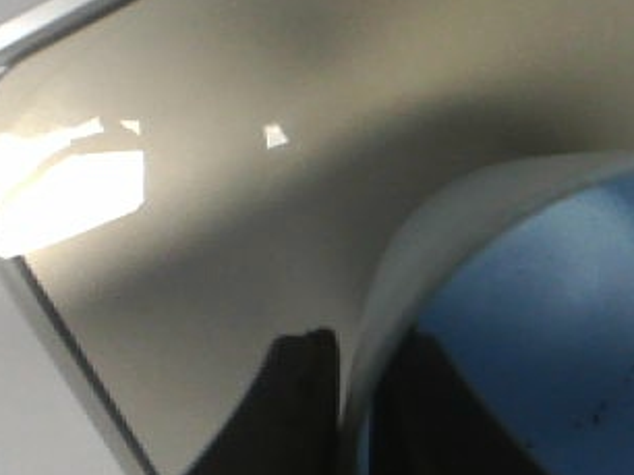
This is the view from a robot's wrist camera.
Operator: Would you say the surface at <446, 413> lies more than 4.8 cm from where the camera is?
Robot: Yes
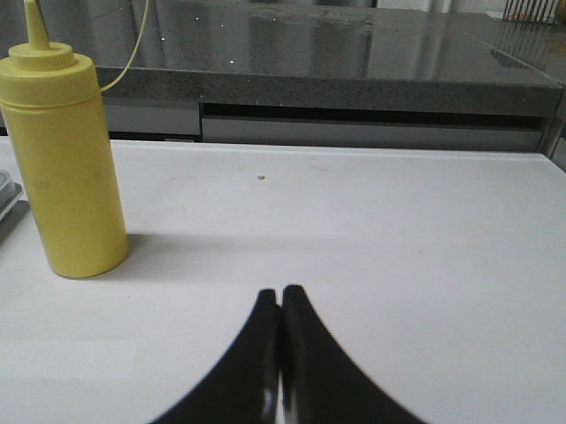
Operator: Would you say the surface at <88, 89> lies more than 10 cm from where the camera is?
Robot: Yes
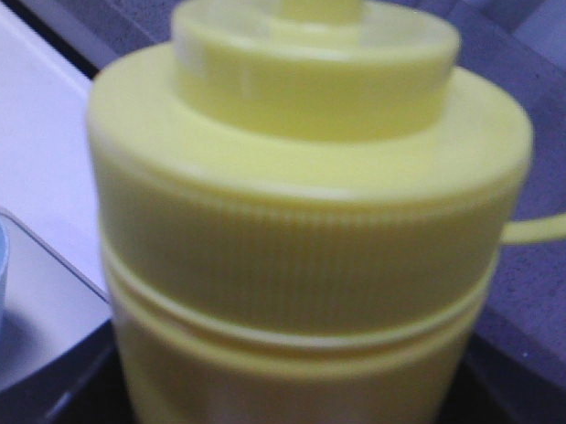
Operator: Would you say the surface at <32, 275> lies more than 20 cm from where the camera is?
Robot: Yes
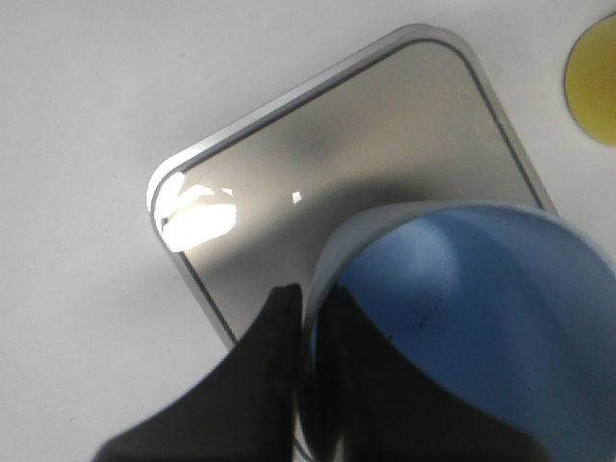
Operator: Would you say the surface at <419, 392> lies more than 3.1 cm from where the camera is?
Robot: Yes
